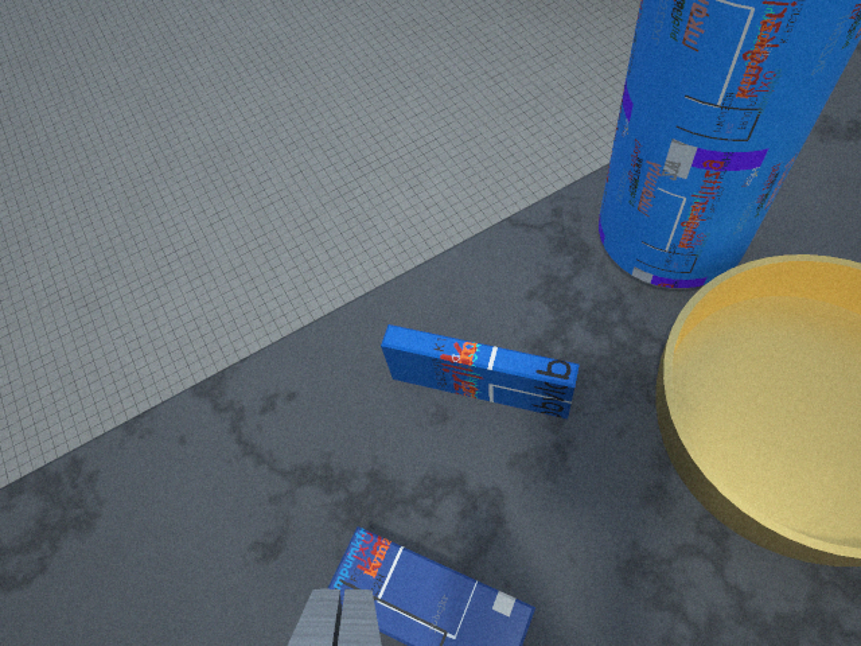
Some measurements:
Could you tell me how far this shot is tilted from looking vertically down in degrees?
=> 29
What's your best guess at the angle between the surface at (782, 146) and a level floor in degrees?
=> 90
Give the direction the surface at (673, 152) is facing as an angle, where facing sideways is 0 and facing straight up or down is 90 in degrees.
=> 0
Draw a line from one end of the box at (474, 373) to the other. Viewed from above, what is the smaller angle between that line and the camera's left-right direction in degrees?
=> 16
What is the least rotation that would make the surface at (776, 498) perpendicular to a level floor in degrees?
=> 90
